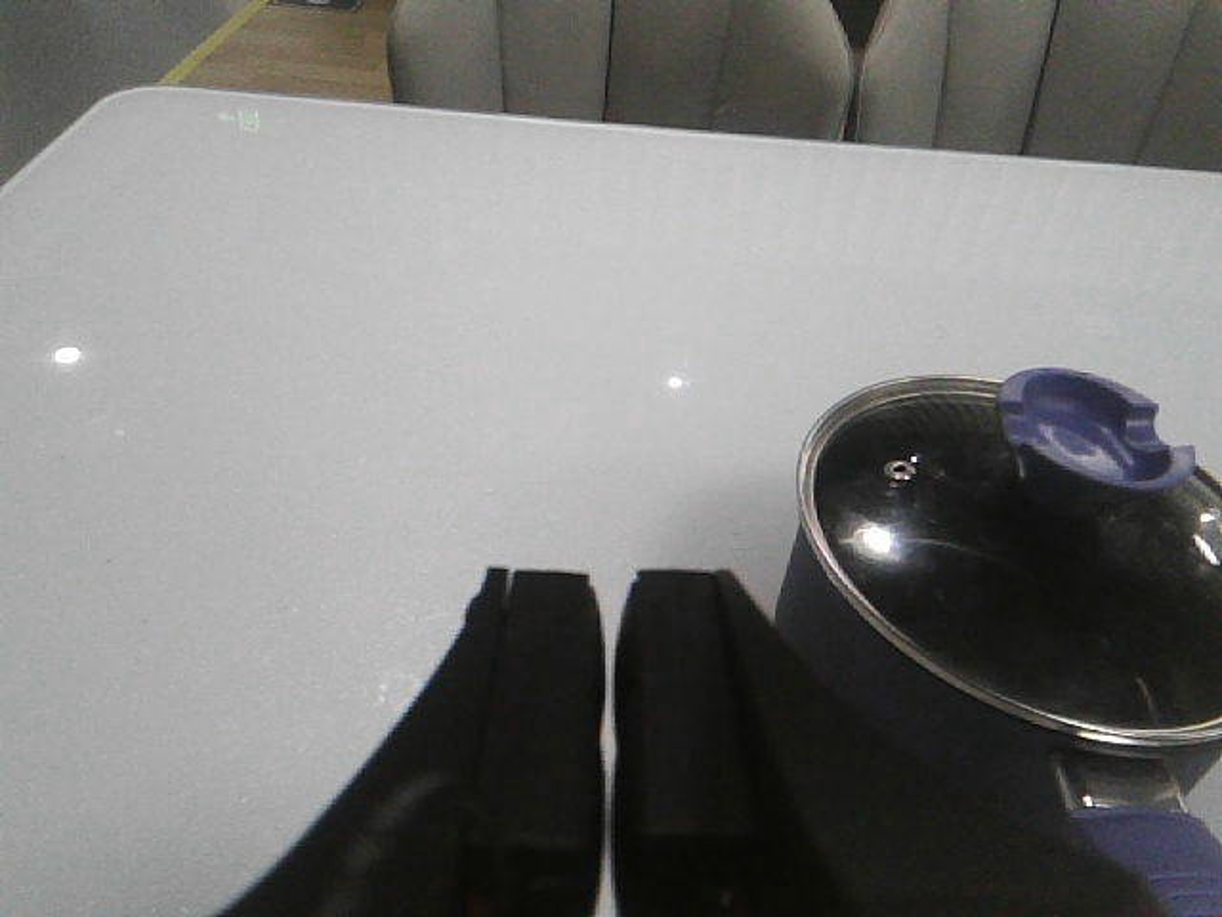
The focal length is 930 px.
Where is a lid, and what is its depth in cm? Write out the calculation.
Pixel: (1037, 564)
Edges: (1011, 381), (1011, 711)
Size in the image = 711 - 381 = 330 px
Real size ≈ 10.8 cm
Depth = focal length × real size / size in the image = 930 × 10.8 / 330 = 30.4 cm
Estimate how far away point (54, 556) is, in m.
0.398
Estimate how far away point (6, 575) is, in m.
0.388
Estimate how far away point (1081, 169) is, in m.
0.838
